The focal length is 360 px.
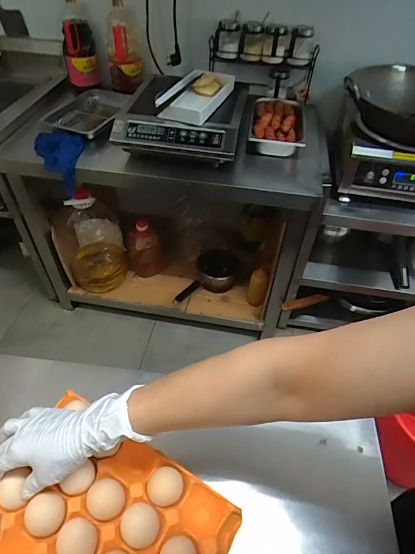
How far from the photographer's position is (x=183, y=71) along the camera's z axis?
1.245 meters

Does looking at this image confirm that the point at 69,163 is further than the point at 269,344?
Yes

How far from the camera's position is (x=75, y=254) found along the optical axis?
1451mm

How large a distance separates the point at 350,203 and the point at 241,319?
23.04 inches

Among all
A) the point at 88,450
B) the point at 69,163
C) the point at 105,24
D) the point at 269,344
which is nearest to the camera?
the point at 269,344

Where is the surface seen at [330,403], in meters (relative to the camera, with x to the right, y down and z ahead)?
(0.099, 0.101, 0.291)

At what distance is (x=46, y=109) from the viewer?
1381 mm

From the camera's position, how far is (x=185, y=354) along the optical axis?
4.765 ft

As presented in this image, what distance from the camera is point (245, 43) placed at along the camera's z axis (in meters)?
1.187

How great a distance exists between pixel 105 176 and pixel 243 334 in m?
0.852

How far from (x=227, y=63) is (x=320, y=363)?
49.03 inches

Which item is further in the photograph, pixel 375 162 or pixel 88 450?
pixel 375 162

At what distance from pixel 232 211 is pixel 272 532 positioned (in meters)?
1.200

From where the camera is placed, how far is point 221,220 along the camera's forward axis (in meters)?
1.523

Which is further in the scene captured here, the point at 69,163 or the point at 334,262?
the point at 334,262

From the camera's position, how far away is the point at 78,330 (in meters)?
1.585

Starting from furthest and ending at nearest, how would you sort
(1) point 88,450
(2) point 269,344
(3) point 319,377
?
(1) point 88,450, (2) point 269,344, (3) point 319,377

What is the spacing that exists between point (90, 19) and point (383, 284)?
139.2cm

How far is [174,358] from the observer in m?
1.434

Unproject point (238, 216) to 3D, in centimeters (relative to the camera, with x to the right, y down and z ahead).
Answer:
(13.2, -25.5, 153.1)

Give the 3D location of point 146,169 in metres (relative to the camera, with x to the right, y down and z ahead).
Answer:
(-0.184, -0.324, 1.093)

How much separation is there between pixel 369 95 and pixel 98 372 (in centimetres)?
107.3

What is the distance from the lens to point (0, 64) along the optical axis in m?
1.364
